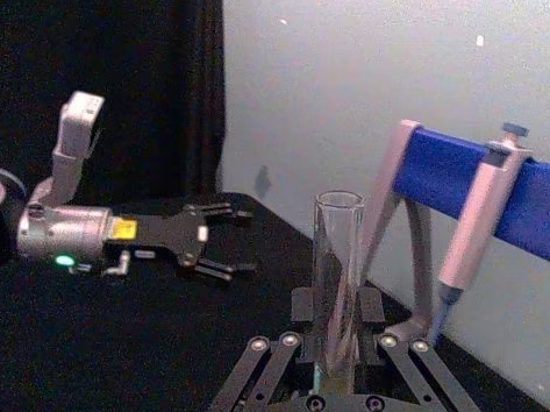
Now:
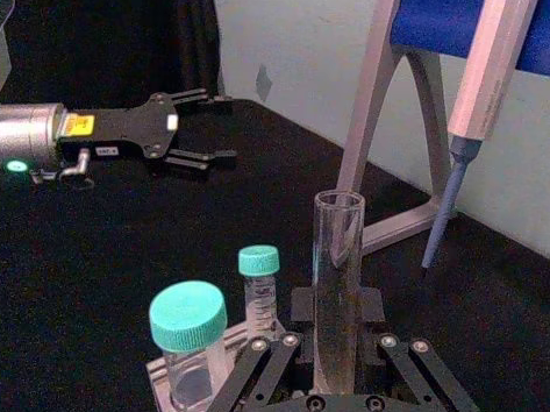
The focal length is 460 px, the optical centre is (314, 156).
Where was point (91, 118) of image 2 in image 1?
[133, 223]
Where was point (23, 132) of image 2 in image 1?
[78, 232]
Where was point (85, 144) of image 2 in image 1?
[127, 247]
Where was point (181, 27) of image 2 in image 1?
[192, 123]
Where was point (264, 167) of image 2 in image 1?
[262, 269]
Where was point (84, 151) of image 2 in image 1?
[125, 253]
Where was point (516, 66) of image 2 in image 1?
[494, 234]
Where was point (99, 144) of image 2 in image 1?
[138, 248]
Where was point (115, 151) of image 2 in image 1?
[152, 255]
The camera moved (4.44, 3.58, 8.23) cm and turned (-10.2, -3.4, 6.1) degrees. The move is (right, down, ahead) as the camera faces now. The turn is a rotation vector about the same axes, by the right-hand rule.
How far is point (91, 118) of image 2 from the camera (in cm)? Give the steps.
Same point in image 1: (133, 223)
Lens distortion: small
Without the rotation = (133, 223) rotated by (10.2, 3.4, -6.1) degrees = (170, 157)
Parallax in x = 170 − 91 = 79 px
Pixels from centre = 170 − 314 = -144 px
Depth = (focal length × move right − pixels from centre × move ahead) ÷ parallax = (460 × 4.44 − (-144) × 8.23) ÷ 79 = (2042.4 − (-1185.12)) ÷ 79 = 3227.52 ÷ 79 = 40.9 cm
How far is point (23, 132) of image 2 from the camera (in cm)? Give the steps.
Same point in image 1: (78, 232)
Lens distortion: small
Without the rotation = (78, 232) rotated by (10.2, 3.4, -6.1) degrees = (120, 171)
Parallax in x = 120 − 23 = 97 px
Pixels from centre = 120 − 314 = -194 px
Depth = (focal length × move right − pixels from centre × move ahead) ÷ parallax = (460 × 4.44 − (-194) × 8.23) ÷ 97 = (2042.4 − (-1596.62)) ÷ 97 = 3639.02 ÷ 97 = 37.5 cm
